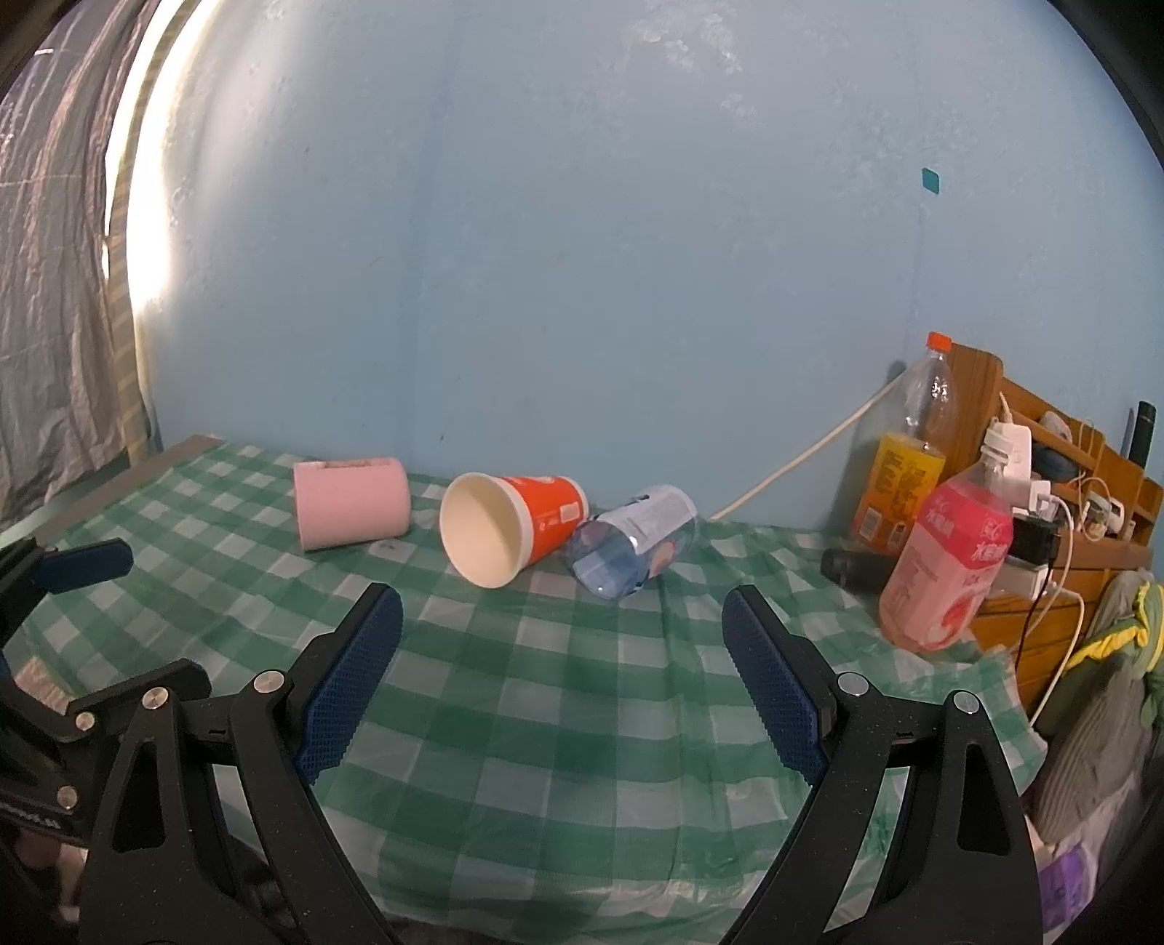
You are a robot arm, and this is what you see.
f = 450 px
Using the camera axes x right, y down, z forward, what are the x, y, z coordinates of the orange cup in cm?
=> (-5.1, 3.8, 33.9)
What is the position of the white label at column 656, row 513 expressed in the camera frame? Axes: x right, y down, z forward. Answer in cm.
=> (7.0, 3.2, 34.4)
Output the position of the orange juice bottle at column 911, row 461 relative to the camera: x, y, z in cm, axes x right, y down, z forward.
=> (35.1, -1.2, 35.8)
